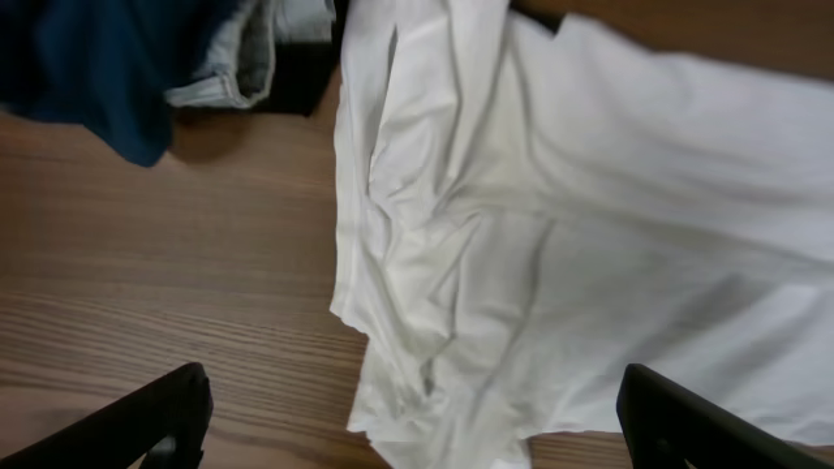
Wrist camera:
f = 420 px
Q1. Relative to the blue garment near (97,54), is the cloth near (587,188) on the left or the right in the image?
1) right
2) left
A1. 1)

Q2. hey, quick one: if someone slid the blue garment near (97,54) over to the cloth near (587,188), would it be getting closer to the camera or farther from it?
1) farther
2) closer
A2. 1)

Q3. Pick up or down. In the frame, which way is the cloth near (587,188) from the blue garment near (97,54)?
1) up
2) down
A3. 2)

